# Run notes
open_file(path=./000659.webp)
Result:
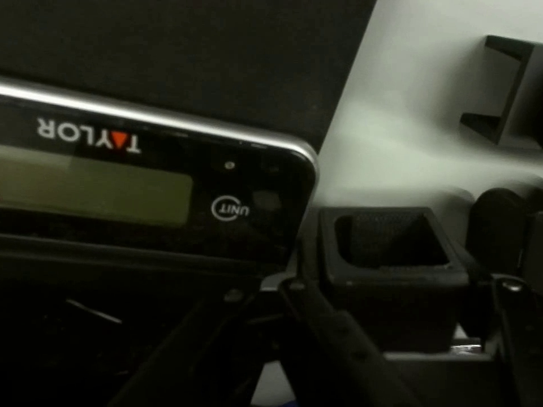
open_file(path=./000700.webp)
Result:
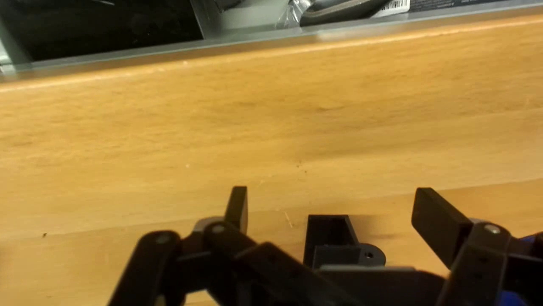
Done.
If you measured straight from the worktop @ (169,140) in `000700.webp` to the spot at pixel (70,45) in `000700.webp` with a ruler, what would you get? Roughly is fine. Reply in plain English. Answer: Close to 16 cm.
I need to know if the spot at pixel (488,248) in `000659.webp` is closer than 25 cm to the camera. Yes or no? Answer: Yes
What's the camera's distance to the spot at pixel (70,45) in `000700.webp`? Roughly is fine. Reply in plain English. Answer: About 27 cm from the camera.
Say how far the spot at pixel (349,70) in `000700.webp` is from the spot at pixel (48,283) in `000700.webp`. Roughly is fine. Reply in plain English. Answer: ~29 cm
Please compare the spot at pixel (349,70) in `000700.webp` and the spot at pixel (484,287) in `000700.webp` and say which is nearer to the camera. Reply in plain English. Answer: The spot at pixel (484,287) in `000700.webp` is the nearer one.
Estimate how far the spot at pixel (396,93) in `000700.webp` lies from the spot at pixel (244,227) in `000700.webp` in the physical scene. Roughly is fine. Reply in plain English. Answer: About 13 cm apart.
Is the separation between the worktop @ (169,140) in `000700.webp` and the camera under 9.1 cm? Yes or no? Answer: No
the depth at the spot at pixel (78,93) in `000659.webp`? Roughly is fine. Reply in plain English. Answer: It's roughly 13 cm from the lens.
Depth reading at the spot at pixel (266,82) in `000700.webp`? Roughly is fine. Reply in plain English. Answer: About 19 cm from the camera.
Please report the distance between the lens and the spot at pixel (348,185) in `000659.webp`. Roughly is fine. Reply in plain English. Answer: About 18 cm from the camera.
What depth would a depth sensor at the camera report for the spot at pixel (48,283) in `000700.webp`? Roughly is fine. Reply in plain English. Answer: Roughly 26 cm.
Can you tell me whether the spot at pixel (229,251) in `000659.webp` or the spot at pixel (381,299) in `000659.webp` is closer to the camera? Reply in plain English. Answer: I'd say the spot at pixel (381,299) in `000659.webp`.
